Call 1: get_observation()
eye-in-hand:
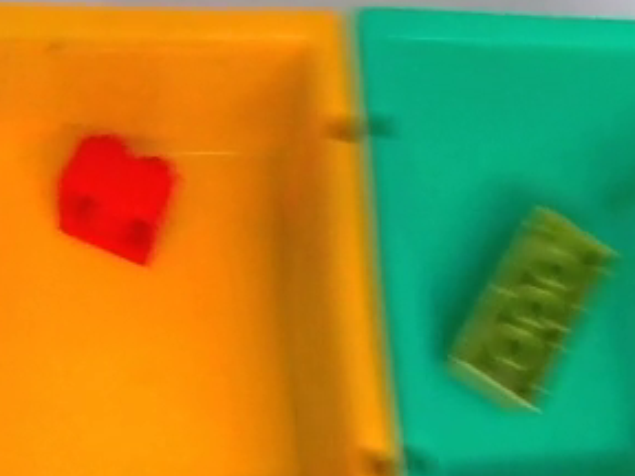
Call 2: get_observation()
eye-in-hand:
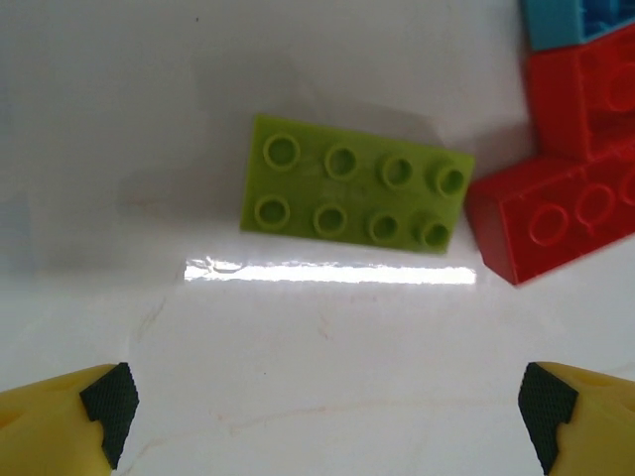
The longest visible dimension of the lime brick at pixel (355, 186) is 0.06 metres.
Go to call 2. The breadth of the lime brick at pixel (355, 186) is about 0.03 metres.
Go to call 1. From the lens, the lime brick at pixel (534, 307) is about 0.29 metres away.
